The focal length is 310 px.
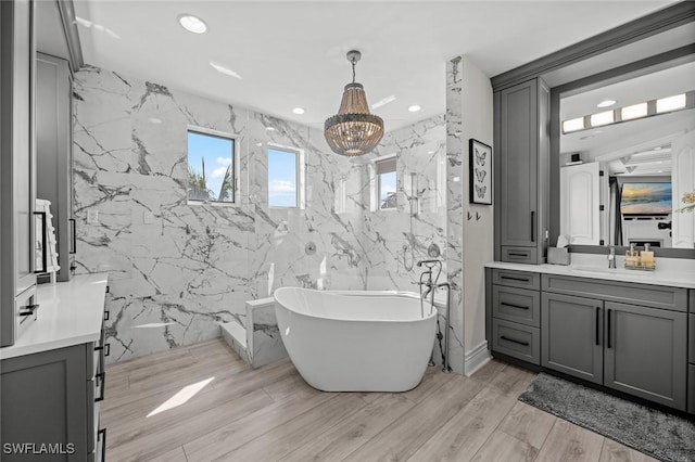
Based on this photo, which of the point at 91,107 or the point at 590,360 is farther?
the point at 91,107

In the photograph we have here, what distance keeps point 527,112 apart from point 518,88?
251 millimetres

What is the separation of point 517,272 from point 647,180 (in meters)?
1.25

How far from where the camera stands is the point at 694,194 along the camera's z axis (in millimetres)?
2262

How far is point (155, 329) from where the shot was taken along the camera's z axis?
3.07m

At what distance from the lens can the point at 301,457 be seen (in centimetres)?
168

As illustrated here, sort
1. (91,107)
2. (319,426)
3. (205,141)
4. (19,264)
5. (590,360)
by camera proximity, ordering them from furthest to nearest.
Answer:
1. (205,141)
2. (91,107)
3. (590,360)
4. (319,426)
5. (19,264)

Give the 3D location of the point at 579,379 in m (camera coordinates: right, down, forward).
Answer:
(1.81, 1.16, 2.38)

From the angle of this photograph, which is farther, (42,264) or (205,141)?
(205,141)

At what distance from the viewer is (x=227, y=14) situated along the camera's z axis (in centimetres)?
211

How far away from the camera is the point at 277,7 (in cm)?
203

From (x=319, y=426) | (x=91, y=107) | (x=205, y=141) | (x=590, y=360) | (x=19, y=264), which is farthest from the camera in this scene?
(x=205, y=141)

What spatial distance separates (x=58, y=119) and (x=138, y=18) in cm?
101

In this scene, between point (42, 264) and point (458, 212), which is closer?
point (42, 264)

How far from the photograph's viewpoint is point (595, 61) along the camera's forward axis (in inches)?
98.9

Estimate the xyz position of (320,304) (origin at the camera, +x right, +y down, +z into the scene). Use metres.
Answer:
(-0.28, 0.76, 3.18)

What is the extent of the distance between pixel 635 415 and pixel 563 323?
67cm

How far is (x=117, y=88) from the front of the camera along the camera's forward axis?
289 centimetres

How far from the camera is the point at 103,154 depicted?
9.26 feet

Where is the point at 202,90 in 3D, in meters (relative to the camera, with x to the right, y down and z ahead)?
(-1.53, -1.49, 3.22)

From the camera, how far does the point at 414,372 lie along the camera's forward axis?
7.57 ft

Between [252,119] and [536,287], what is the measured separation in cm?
355

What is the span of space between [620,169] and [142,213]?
4.45 metres
